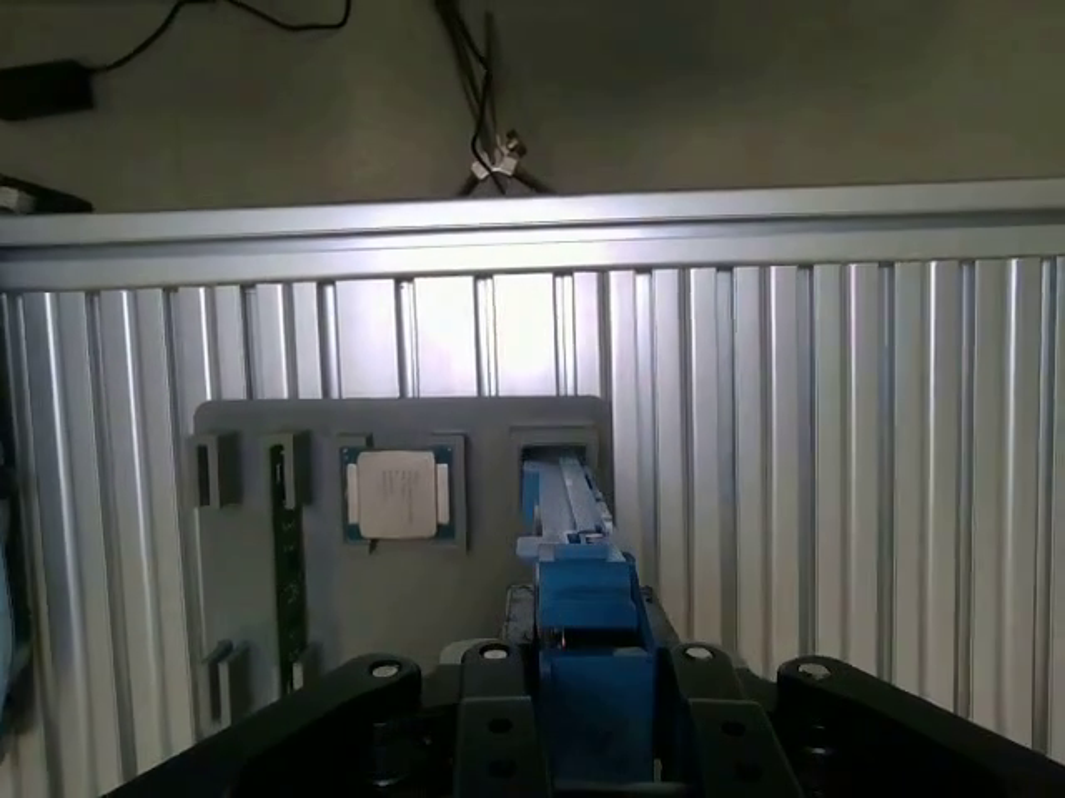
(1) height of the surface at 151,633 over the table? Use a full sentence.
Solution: Relative to the table, the height of the surface at 151,633 is 0.0 centimeters.
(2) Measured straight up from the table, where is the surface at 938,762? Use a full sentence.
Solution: Measured up from the table, the surface at 938,762 is at 24.6 centimeters.
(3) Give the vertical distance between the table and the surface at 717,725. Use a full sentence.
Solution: Relative to the table, the height of the surface at 717,725 is 24.5 centimeters.
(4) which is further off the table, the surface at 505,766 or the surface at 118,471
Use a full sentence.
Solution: The one that's higher is the surface at 505,766.
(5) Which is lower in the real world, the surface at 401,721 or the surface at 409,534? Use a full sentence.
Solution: Of the surface at 401,721 and the surface at 409,534, the surface at 409,534 is lower.
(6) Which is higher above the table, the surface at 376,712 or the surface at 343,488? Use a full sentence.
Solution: The one that's higher is the surface at 376,712.
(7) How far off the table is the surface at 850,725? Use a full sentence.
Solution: Measured up from the table, the surface at 850,725 is at 23.6 centimeters.
